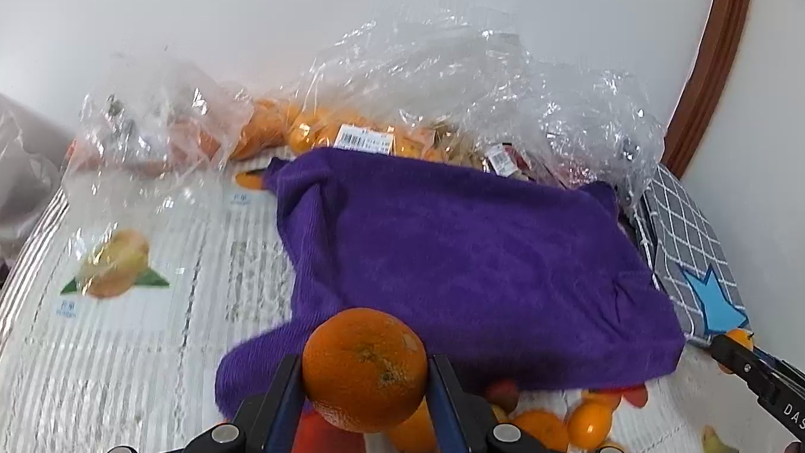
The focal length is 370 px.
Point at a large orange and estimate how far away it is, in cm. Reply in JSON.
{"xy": [362, 361], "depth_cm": 10.4}
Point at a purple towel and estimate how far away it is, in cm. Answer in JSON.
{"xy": [523, 281], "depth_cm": 29.0}
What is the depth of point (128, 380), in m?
0.17
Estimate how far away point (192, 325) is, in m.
0.21
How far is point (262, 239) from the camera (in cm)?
27.2
